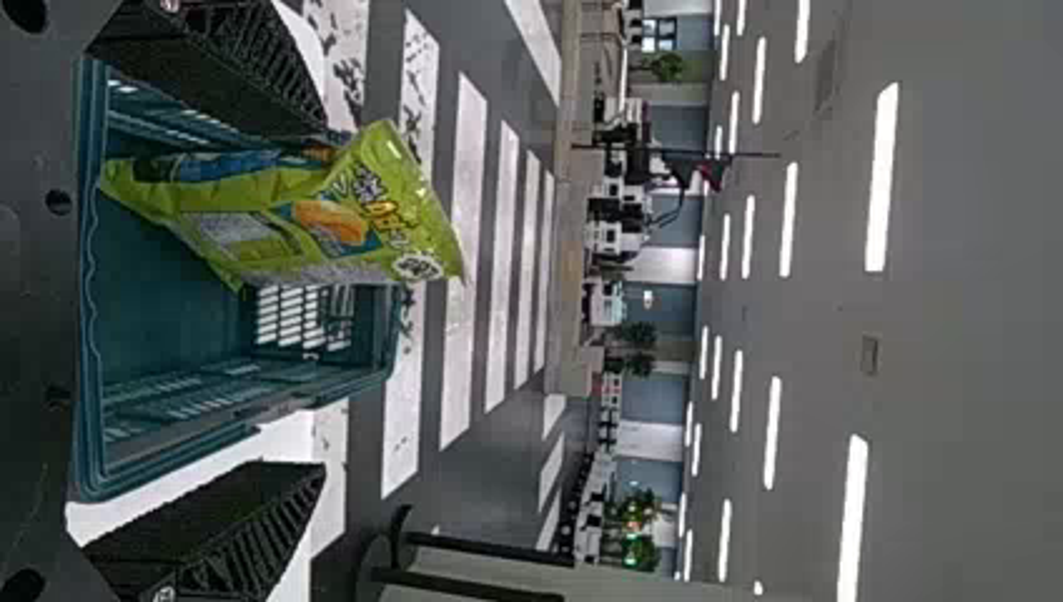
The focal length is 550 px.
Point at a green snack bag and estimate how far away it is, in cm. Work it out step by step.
Location: (307, 219)
Edge pixels: (149, 220), (436, 198)
Size in pixels = √((436 − 149)² + (220 − 198)²) = 288 px
Physical size ≈ 21.5 cm
Depth = focal length × physical size ÷ size in pixels = 550 × 21.5 ÷ 288 = 41.1 cm
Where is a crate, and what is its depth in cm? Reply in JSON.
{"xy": [209, 357], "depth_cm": 48.5}
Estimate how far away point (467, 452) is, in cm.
382.9
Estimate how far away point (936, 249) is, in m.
2.978
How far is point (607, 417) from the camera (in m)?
14.654
